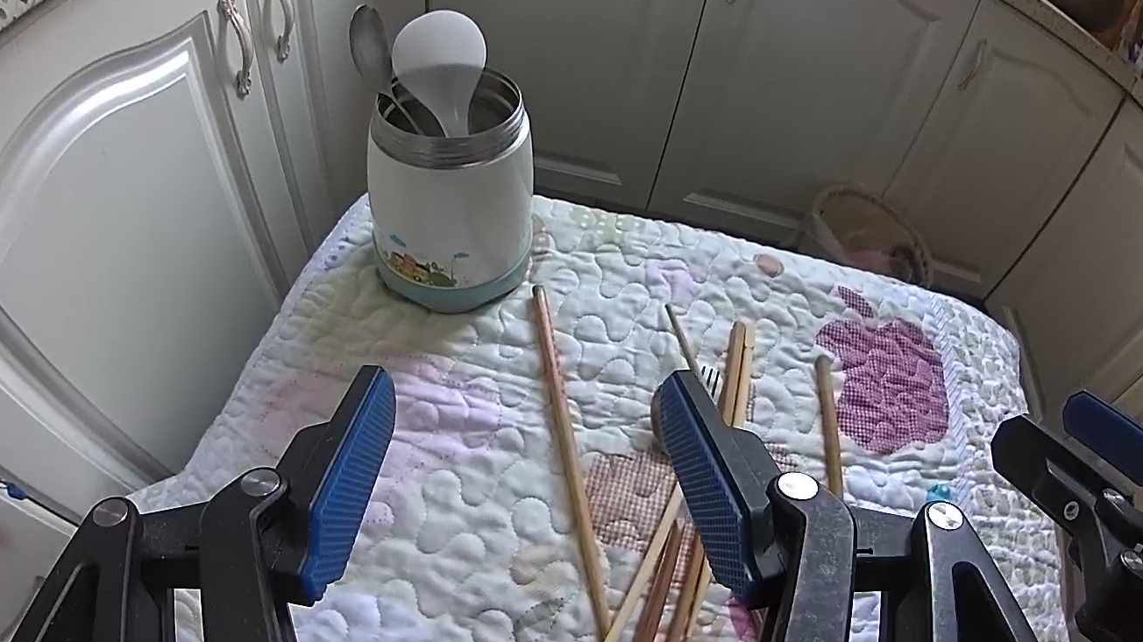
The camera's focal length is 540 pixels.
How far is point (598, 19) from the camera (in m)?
0.81
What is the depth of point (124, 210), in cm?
33.8
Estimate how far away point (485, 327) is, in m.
0.34
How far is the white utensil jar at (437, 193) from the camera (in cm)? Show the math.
Actual size ≈ 9.3 cm
Opposite edges: (370, 200), (532, 185)
Size in the image = √((532 − 370)² + (200 − 185)²) = 163 px
Distance = focal length × actual size ÷ size in the image = 540 × 9.3 ÷ 163 = 30.8 cm
